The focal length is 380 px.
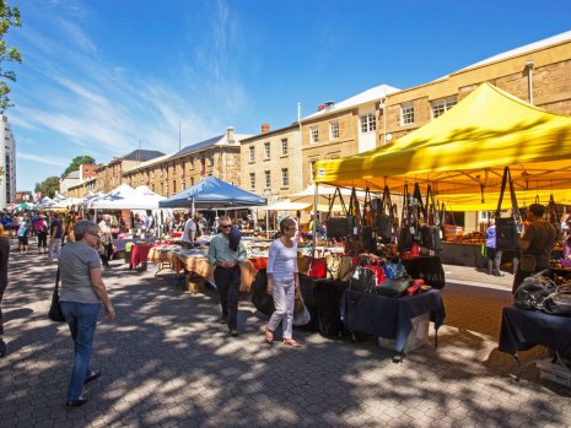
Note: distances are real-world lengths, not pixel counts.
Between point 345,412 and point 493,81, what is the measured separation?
71.7ft

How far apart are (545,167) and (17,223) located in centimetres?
2790

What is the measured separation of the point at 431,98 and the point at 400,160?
2044cm

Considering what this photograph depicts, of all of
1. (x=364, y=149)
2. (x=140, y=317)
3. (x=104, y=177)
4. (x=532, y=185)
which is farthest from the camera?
(x=104, y=177)

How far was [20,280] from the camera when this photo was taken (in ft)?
32.3

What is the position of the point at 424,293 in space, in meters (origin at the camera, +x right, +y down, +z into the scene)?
(1.76, 1.01, 4.91)

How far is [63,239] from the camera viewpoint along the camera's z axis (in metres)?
13.7

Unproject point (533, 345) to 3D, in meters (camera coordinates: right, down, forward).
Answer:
(2.46, 1.31, 3.88)

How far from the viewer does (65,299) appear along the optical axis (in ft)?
11.1

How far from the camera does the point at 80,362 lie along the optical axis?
3.40 meters

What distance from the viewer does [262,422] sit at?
3.26m

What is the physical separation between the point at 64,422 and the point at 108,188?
74501mm

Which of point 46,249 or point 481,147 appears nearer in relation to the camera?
point 481,147

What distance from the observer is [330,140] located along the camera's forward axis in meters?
29.5

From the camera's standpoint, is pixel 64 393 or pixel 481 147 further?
pixel 481 147

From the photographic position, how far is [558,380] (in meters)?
3.90

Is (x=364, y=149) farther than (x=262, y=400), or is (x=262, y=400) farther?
(x=364, y=149)

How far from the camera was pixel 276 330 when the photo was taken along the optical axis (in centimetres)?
578

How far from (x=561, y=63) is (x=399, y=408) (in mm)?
21385

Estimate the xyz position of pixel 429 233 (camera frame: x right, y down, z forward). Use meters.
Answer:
(2.15, 0.29, 5.79)

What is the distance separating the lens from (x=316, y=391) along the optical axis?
3.81m

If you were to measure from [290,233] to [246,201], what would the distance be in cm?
721

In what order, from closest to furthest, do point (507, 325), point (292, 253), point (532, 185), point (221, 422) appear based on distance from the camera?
point (221, 422) < point (507, 325) < point (292, 253) < point (532, 185)
